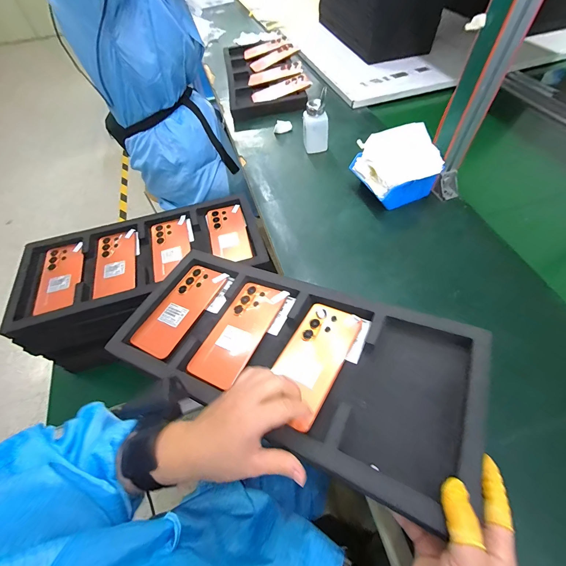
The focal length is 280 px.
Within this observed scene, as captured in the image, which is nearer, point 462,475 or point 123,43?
point 462,475

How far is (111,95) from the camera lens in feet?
2.572

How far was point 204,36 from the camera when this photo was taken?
1.181 meters

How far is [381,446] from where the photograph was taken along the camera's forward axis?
30.3 cm

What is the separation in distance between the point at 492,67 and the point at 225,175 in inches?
30.90

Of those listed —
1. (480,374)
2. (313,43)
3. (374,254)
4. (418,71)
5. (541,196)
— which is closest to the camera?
(480,374)

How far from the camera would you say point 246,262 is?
558 millimetres

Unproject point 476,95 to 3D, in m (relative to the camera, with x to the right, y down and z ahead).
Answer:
(0.306, -0.297, 0.449)

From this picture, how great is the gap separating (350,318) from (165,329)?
0.284 m

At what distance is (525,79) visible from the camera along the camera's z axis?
0.854 meters

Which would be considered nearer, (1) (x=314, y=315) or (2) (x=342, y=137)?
(1) (x=314, y=315)

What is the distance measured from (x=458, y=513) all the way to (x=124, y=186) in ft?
7.691

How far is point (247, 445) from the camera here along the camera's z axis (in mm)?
257

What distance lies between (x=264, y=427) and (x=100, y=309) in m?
0.419

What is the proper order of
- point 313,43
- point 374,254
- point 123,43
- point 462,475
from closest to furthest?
point 462,475
point 374,254
point 123,43
point 313,43

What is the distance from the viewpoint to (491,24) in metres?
0.397

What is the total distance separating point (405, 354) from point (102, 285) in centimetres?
54.9

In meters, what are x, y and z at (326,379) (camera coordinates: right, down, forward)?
(0.054, 0.119, 0.351)

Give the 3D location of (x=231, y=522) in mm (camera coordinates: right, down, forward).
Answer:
(-60, 279, 331)

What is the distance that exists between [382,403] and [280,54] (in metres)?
1.150

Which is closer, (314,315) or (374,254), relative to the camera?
(314,315)

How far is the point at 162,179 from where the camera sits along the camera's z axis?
0.975 metres

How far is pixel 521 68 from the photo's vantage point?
0.915m
